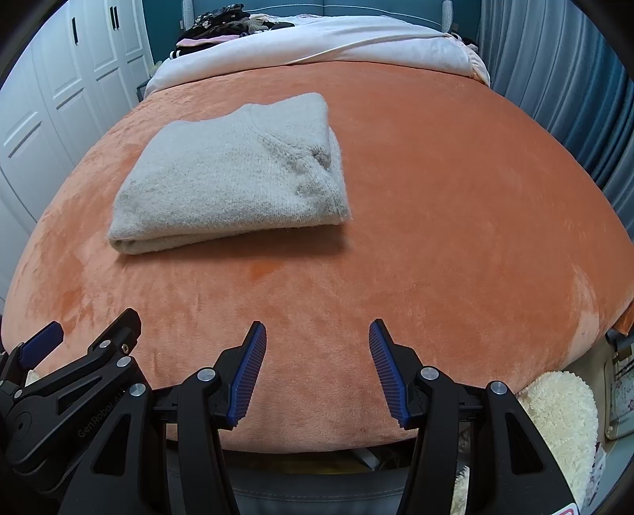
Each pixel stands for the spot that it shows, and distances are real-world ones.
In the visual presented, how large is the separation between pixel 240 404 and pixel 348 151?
1.085ft

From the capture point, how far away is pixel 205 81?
660 millimetres

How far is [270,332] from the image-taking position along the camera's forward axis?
185 millimetres

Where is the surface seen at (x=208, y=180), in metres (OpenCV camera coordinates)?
(-0.101, -0.081, 0.202)

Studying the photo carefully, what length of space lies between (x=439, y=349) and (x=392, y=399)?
0.125m

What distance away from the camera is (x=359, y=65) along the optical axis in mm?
709

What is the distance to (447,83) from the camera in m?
0.675

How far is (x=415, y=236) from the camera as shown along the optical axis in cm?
23.7

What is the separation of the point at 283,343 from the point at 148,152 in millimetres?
279

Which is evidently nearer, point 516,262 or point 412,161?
point 516,262

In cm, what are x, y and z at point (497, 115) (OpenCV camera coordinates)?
(59.0, -49.9, 53.0)

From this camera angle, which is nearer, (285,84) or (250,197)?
(250,197)

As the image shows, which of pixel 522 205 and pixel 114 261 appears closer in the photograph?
pixel 114 261

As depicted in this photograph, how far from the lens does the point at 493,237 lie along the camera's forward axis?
0.786ft

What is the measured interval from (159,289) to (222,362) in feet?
0.539

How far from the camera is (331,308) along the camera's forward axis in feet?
0.643

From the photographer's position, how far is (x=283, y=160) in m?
0.222
